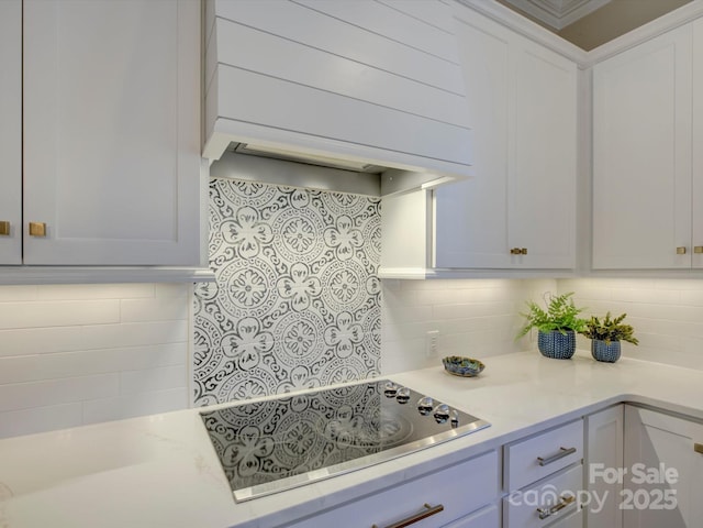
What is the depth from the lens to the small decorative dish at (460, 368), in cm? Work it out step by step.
Opposite edges: (442, 361), (484, 368)
Physical size parallel to the image plane: about 19.0 cm
Apparent size = sqrt((484 - 442)^2 + (368 - 361)^2) = 43 px
Focal length: about 380 px
Depth = focal length * physical size / apparent size = 380 * 19.0 / 43 = 167.9 cm
